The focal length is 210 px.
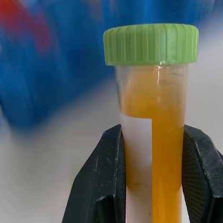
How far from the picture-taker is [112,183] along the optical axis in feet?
0.20

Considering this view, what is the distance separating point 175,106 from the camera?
0.07m

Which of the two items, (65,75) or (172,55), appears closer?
(172,55)

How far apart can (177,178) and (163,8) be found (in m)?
0.12

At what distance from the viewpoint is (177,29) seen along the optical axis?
0.214 ft

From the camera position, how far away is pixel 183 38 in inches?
2.62

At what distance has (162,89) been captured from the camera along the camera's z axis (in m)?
0.07

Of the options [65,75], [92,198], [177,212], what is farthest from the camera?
[65,75]

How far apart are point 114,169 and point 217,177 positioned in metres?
0.03

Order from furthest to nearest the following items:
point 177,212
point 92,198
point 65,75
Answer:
point 65,75 > point 177,212 > point 92,198

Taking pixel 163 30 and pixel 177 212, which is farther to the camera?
pixel 177 212

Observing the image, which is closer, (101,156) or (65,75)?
(101,156)

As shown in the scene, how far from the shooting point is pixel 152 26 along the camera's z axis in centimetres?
6.4

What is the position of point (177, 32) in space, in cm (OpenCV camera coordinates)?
(2.1, -2.5, 6.5)

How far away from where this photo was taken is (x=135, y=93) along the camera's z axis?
73 mm

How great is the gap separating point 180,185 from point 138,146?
1.00 inches

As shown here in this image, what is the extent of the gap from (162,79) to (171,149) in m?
0.03

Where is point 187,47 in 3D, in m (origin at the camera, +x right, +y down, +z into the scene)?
(0.025, -0.021, 0.069)

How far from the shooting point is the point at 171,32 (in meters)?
0.07

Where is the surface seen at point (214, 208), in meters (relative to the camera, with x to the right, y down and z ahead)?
(0.028, 0.027, 0.056)

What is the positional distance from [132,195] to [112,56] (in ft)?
0.18

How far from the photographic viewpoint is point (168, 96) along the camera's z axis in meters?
0.07
